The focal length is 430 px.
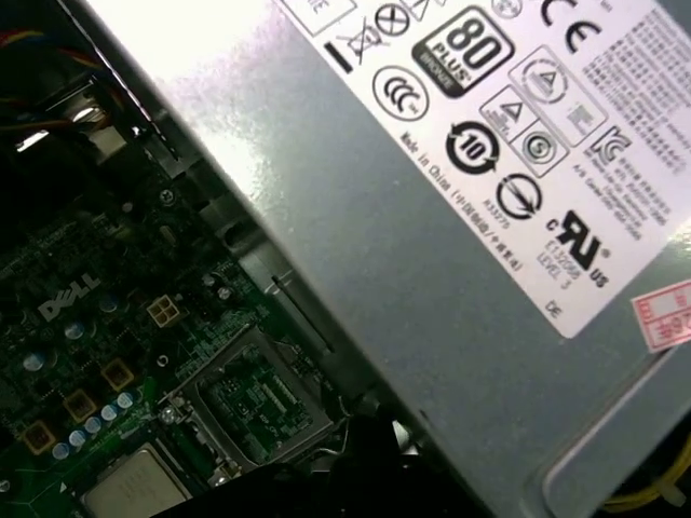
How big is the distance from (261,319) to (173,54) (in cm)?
14.5

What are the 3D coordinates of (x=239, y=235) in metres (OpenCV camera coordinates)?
(-0.048, -0.013, 0.195)

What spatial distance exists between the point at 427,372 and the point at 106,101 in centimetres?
16.4

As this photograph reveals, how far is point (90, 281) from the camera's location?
0.593 ft

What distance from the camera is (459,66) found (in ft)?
0.177

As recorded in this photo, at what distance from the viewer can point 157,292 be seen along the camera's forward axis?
0.183 m

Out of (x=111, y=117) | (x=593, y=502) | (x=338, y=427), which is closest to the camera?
(x=593, y=502)

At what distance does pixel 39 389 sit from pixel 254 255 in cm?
10.2

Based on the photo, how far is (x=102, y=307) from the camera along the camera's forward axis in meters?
0.173

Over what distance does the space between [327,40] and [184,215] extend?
15.3 centimetres

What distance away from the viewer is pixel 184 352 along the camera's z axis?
7.09 inches

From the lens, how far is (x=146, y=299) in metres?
0.181

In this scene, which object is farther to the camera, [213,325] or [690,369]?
[213,325]

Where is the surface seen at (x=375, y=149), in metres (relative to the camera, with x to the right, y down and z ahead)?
(0.004, -0.014, 0.051)

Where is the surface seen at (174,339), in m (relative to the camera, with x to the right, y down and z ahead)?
(-0.072, 0.032, 0.181)

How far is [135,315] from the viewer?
0.592 feet

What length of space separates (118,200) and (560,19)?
0.180m

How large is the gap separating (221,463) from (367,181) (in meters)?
0.162

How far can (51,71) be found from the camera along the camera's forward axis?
13.8cm

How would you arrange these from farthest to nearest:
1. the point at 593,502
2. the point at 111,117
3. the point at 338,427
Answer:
the point at 338,427
the point at 111,117
the point at 593,502

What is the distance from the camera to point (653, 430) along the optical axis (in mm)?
50

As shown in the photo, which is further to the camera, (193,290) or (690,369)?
(193,290)

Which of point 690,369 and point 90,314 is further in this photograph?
point 90,314
